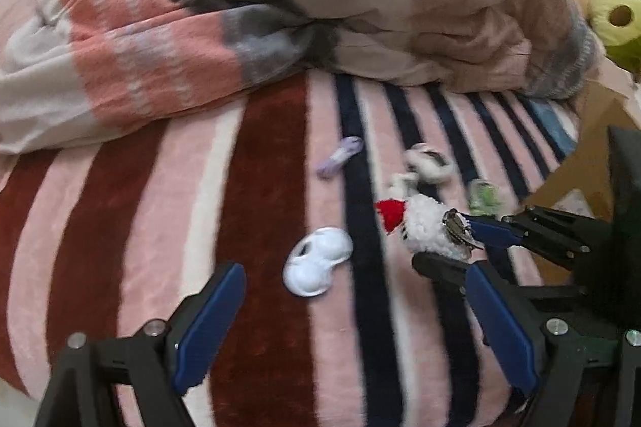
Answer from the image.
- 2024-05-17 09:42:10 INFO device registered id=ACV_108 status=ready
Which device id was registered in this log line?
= The registered device id is ACV_108.
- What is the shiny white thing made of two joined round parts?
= A contact lens case
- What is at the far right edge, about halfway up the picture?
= It is a black robotic gripper arm reaching in from the side.
- Estimate the white case at (x=318, y=262)'s real width, not how big it looks in the image. Give it in cm.
= 3.4
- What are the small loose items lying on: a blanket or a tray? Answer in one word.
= Blanket
